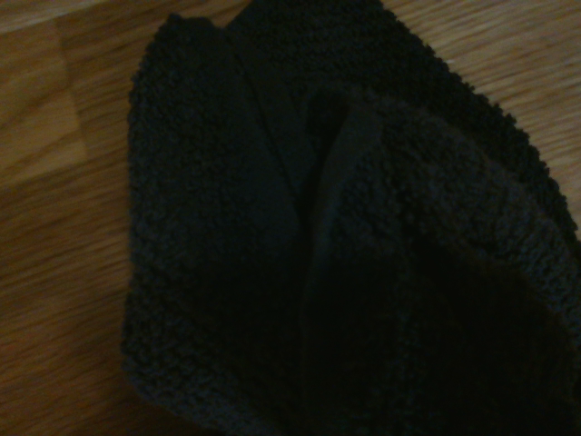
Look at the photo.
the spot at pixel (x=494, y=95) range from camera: 18.8 cm
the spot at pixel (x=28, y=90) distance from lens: 19.4 cm
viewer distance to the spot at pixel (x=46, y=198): 19.2 cm
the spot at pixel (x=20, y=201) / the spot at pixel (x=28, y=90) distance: 3.9 cm
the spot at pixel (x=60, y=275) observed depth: 19.1 cm
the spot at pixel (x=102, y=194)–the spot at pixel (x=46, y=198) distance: 1.9 cm
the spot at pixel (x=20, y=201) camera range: 19.3 cm
